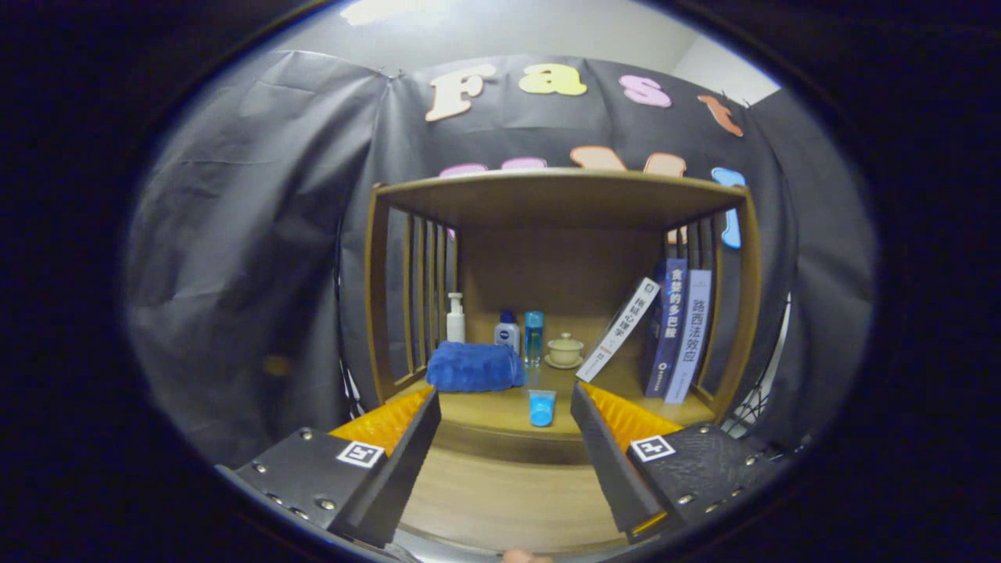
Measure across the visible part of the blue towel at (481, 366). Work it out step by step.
Real size ≈ 16.3 cm
Edge pixels: (428, 365), (523, 368)
Apparent size = sqrt((523 - 428)^2 + (368 - 365)^2) = 95 px
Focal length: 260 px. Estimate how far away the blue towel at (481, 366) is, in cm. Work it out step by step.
Depth = focal length * real size / apparent size = 260 * 16.3 / 95 = 44.6 cm
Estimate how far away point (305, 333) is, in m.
0.535
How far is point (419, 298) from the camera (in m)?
0.472
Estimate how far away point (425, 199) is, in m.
0.383
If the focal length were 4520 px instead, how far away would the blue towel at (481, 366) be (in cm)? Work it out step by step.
Depth = focal length * real size / apparent size = 4520 * 16.3 / 95 = 775.5 cm
